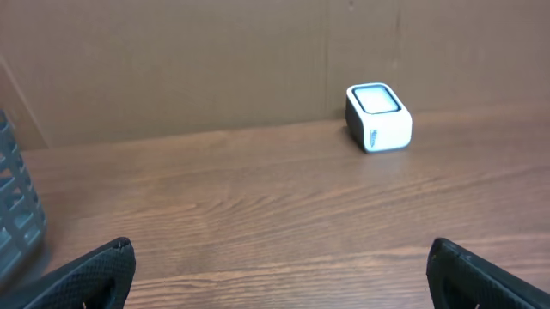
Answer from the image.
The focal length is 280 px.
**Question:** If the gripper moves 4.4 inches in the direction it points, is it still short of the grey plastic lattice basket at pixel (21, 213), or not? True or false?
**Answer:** true

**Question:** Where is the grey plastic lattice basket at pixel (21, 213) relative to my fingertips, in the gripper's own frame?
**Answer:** The hand-frame displacement from the fingertips to the grey plastic lattice basket at pixel (21, 213) is 26.1 centimeters left, 10.6 centimeters down and 15.8 centimeters forward.

